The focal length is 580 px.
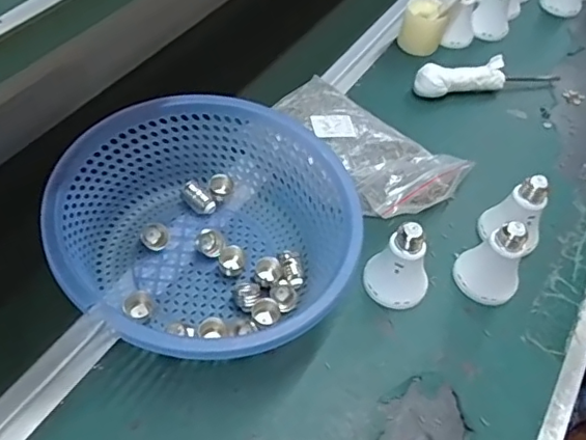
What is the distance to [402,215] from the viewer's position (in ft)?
2.074

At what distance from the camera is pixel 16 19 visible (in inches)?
34.03

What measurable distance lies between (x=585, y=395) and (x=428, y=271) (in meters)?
0.577

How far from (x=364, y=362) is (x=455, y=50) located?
56.1 cm

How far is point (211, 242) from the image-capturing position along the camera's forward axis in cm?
59.7

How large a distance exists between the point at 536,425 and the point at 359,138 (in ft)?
1.161

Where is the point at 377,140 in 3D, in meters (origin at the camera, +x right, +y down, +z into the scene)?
(0.101, -0.095, 0.698)

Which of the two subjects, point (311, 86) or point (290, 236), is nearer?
point (290, 236)

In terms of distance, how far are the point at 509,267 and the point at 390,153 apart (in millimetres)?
196

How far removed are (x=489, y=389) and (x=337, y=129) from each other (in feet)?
1.074

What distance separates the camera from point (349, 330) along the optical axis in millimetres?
564

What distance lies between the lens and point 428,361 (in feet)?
1.815

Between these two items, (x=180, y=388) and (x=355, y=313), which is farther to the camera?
(x=355, y=313)

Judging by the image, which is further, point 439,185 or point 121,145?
point 439,185

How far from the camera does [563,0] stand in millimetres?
978

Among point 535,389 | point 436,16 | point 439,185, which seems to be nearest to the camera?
point 535,389

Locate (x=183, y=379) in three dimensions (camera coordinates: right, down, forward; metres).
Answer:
(-0.100, 0.144, 0.522)

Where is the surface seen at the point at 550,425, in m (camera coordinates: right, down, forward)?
(0.228, 0.183, 0.521)

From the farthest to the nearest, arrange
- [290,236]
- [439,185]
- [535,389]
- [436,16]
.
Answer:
[436,16] → [439,185] → [290,236] → [535,389]

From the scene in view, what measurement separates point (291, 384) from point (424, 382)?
123 millimetres

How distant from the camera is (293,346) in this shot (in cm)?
55.2

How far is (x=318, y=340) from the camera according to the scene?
1.825 ft

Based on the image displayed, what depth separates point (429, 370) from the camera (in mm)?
546
